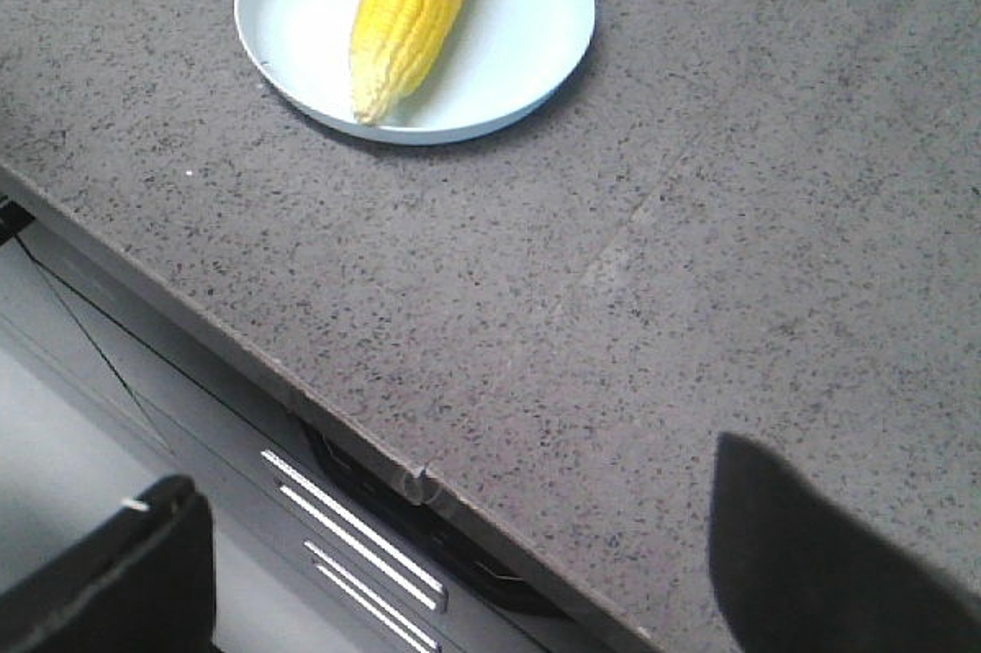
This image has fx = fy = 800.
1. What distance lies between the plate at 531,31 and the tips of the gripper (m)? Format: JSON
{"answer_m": 0.365}
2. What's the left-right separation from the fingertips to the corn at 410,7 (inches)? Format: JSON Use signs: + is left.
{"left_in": 1.0}
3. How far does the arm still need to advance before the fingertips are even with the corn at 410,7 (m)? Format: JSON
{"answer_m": 0.304}
